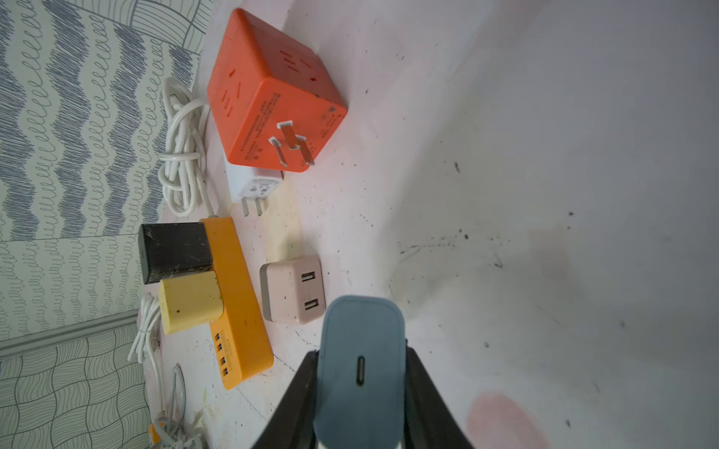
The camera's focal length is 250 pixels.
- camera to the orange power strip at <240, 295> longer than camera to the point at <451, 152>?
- Yes.
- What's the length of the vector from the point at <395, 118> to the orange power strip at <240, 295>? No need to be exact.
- Approximately 21 centimeters.
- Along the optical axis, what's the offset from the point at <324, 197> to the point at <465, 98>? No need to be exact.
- Approximately -7 centimeters.
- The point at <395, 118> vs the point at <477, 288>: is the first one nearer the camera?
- No.
